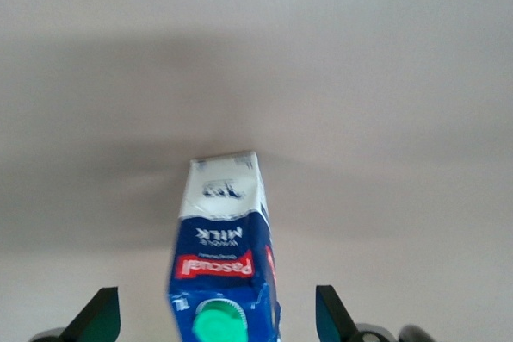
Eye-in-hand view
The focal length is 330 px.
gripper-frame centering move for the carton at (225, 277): Right: 1 millimeter and down: 21 millimeters.
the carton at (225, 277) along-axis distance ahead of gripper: 62 millimeters.
